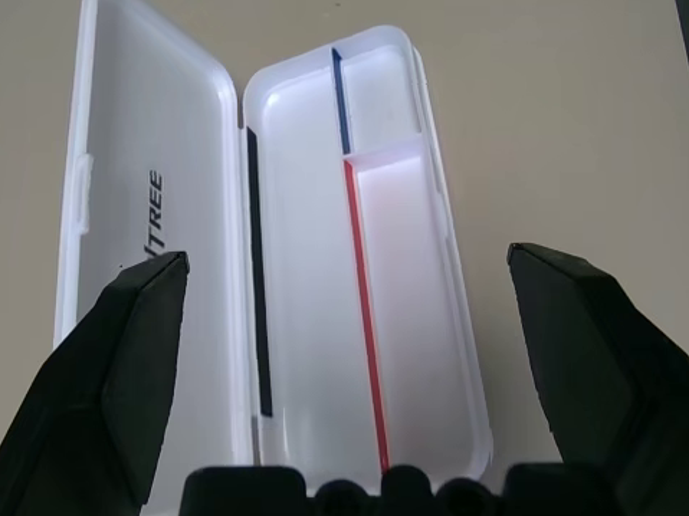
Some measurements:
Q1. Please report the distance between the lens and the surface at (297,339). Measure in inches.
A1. 9.4 inches

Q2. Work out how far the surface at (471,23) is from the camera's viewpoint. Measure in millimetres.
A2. 260 millimetres

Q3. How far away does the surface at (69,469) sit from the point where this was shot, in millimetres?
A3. 75 millimetres

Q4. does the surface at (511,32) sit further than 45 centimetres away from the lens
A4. no

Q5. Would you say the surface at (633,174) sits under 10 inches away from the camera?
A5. yes

